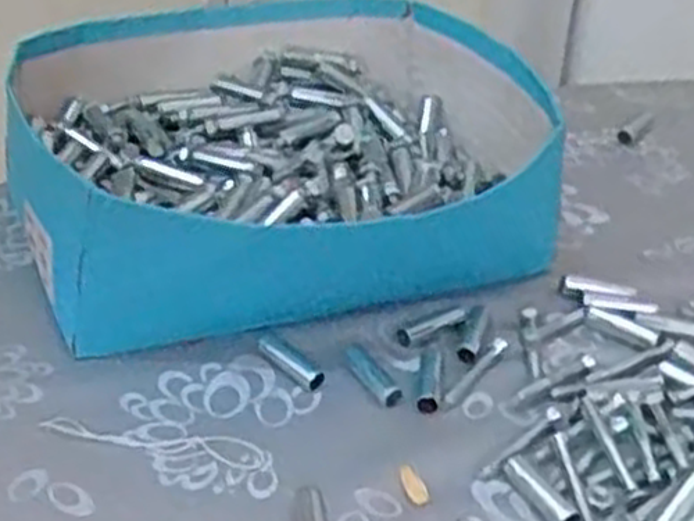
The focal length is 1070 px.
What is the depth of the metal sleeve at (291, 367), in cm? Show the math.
Endpoints: (259, 337), (320, 387)
Actual span ~ 3.9 cm
Span in the image = sqrt((320 - 259)**2 + (387 - 337)**2) = 79 px
Depth = focal length * actual span / span in the image = 1070 * 3.9 / 79 = 52.8 cm
